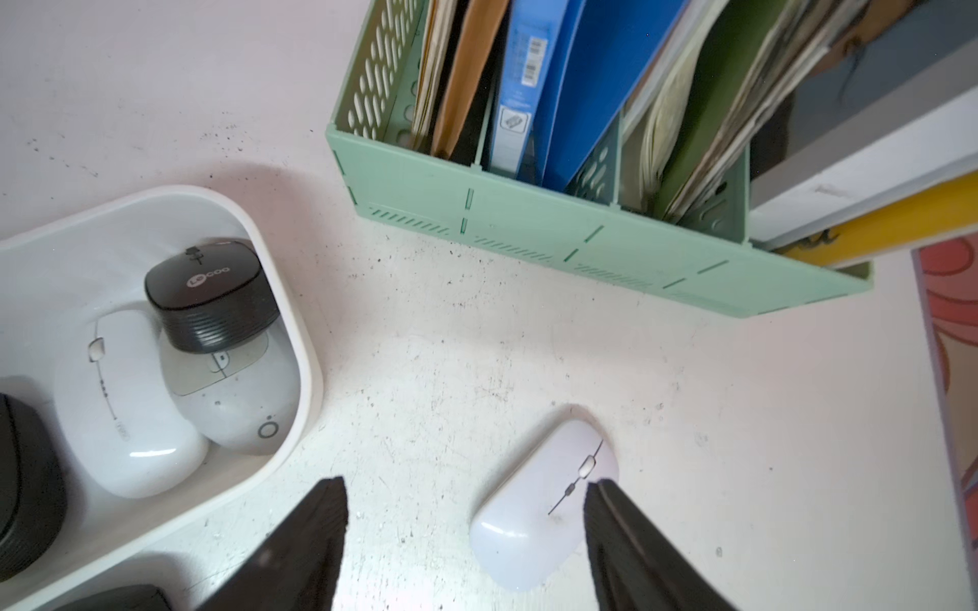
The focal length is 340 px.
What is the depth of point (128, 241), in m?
0.208
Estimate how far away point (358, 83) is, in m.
0.205
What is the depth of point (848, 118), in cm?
15.7
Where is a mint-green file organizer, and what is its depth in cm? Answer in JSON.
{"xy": [698, 264], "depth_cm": 22.1}
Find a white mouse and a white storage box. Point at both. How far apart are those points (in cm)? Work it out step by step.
White mouse: pixel (527, 525), depth ~ 21.8 cm
White storage box: pixel (76, 266), depth ~ 20.8 cm
Gap across the image ~ 31.7 cm
Depth gap = 21.8 - 20.8 = 1.0 cm
Distance = sqrt(gap across the image**2 + depth gap**2) = sqrt(31.7**2 + 1.0**2) = 31.7 cm
